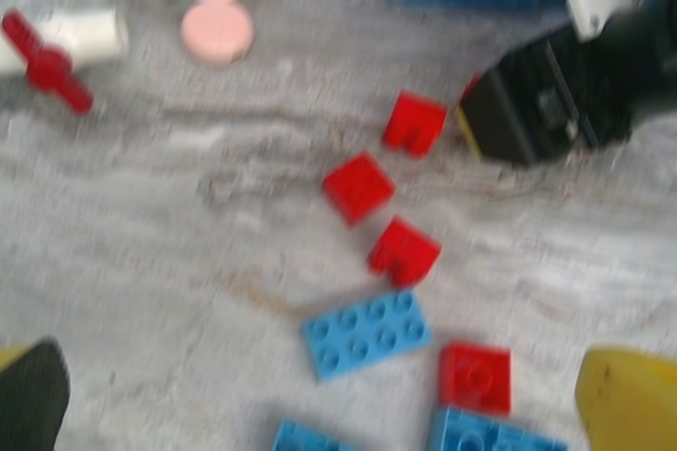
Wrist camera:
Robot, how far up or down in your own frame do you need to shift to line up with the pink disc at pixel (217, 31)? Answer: 0.9 cm up
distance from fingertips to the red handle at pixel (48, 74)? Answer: 27.4 cm
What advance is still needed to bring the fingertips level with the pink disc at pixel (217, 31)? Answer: 29.0 cm
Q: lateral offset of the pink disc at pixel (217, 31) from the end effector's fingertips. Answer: 6.6 cm left
